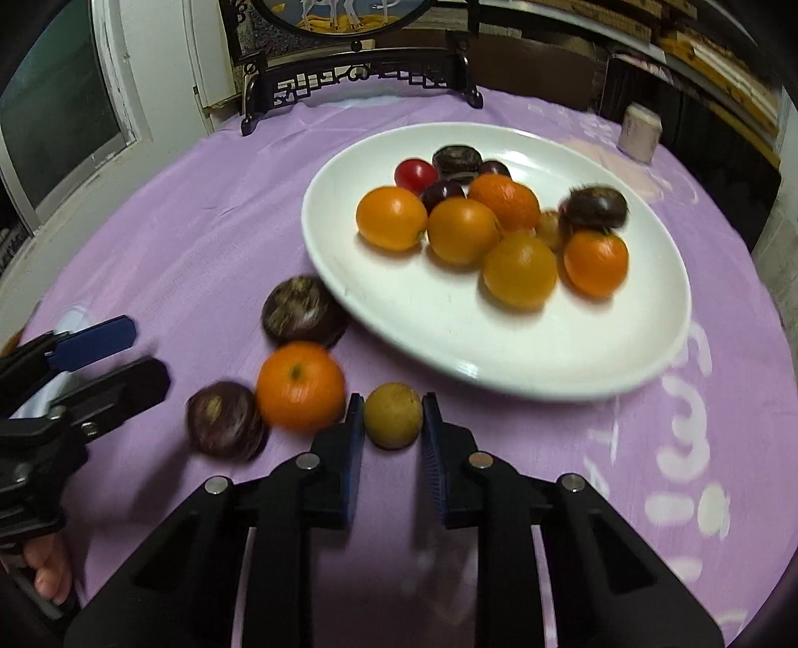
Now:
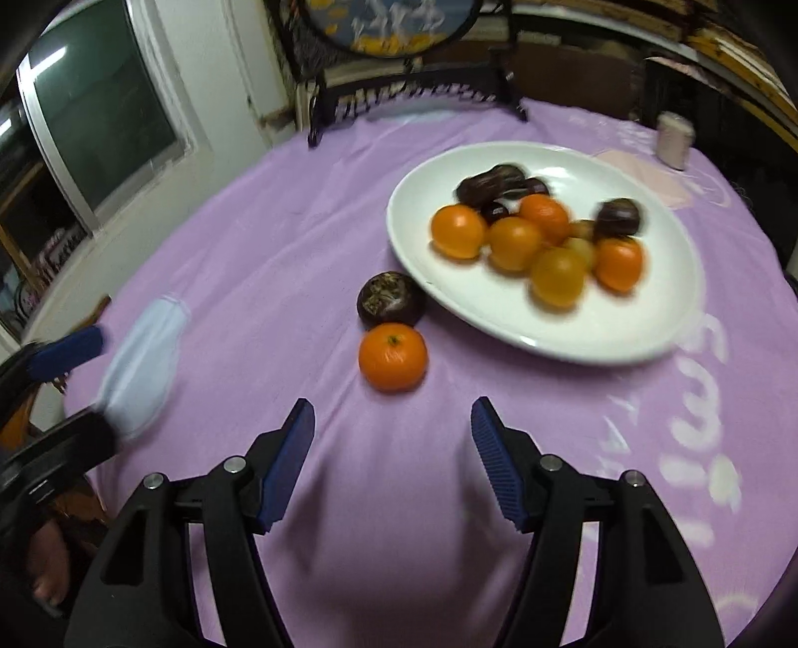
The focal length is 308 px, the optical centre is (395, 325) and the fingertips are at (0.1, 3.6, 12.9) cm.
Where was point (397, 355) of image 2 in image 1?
[299, 392]
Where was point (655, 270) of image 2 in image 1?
[635, 271]
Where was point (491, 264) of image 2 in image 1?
[432, 256]
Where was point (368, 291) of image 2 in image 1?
[272, 303]
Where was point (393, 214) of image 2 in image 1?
[311, 202]
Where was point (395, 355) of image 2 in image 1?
[296, 392]
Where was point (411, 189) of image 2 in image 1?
[339, 172]
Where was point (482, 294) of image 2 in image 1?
[418, 300]
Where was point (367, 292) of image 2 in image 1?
[271, 304]
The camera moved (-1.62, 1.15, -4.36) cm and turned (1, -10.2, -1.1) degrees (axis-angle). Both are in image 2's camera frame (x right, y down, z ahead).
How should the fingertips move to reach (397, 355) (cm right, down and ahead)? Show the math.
Same point in image 1: (299, 392)
Lens distortion: small
With the camera's turn undone = (299, 392) rotated by (-1, 10.2, 1.1) degrees = (355, 394)
Shift in x = 355 - 397 = -42 px
Pixels from centre = 355 - 395 = -40 px
Depth = (focal length · move right - pixels from centre · move ahead) / shift = (308 · (-1.62) - (-40) · (-4.36)) / (-42) = (-498.96 - 174.4) / (-42) = -673.36 / (-42) = 16.0 cm
Right of the camera = (x - centre x) · depth / focal length = (397 - 395) · 16.0 / 308 = 0.1 cm
Down from the camera = (y - centre y) · depth / focal length = (355 - 325) · 16.0 / 308 = 1.6 cm
From the fingertips = (right, down, depth) - fingertips = (0.1, 1.6, 16.0) - (0.1, 3.6, 12.9) = (0.0, -2.0, 3.1) cm
Between the fingers? no
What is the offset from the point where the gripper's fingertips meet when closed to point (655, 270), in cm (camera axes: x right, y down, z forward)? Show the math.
Same point in image 1: (635, 271)
Lens distortion: too large to triangulate
Depth ≈ 17.3 cm
Right of the camera ≈ 20.4 cm
Down from the camera ≈ -4.3 cm
From the fingertips = (right, down, depth) - fingertips = (20.4, -4.3, 17.3) - (0.1, 3.6, 12.9) = (20.3, -7.9, 4.4) cm
Between the fingers? no
